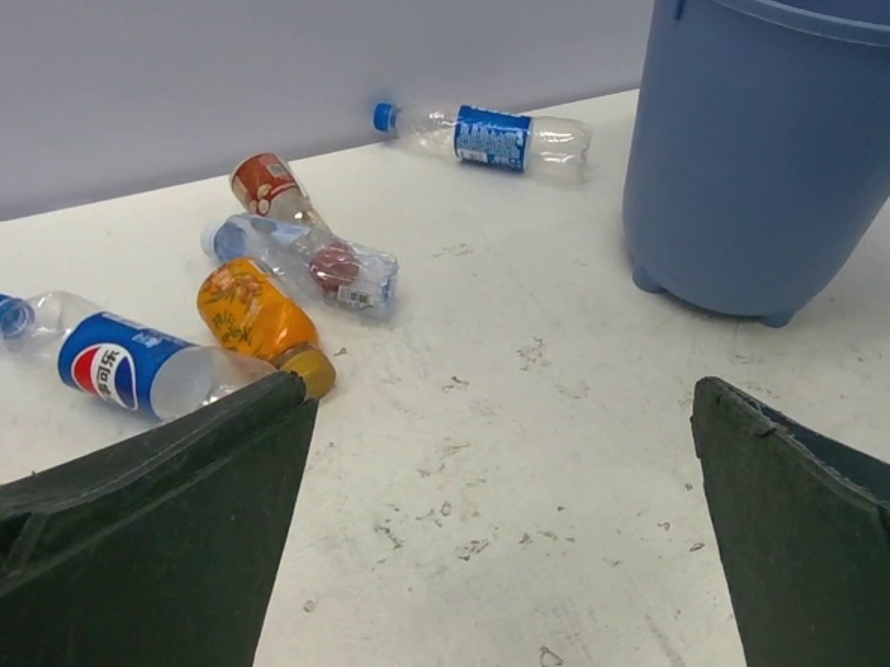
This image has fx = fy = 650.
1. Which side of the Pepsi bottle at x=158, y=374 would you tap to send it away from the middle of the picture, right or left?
right
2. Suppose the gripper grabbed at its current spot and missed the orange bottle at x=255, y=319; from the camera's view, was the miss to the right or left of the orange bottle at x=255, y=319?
right
